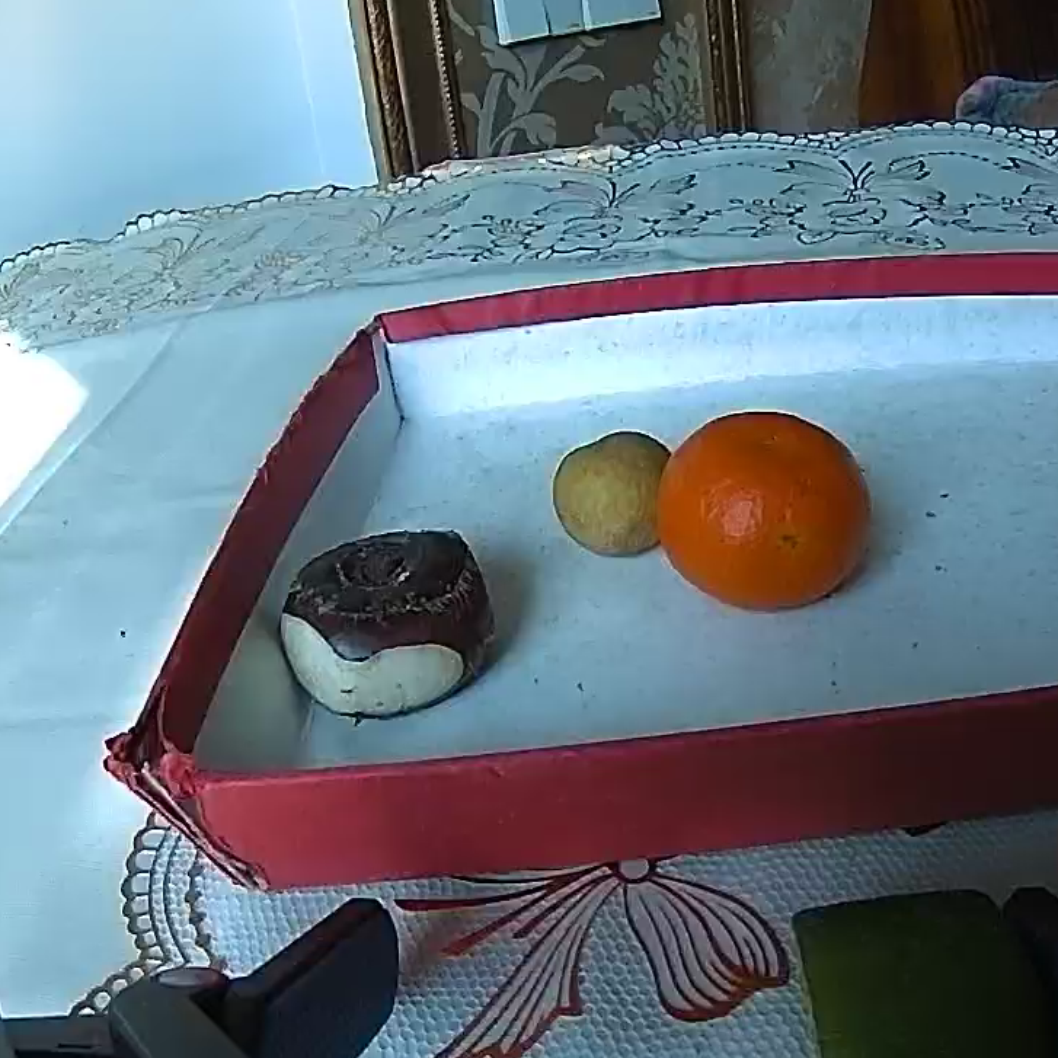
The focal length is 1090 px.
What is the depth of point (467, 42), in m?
0.785
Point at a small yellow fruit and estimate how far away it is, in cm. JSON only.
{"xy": [614, 494], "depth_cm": 23.2}
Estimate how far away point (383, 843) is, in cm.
16.3
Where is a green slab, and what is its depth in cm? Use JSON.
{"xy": [920, 1017], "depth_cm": 11.8}
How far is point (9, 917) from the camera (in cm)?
17.3
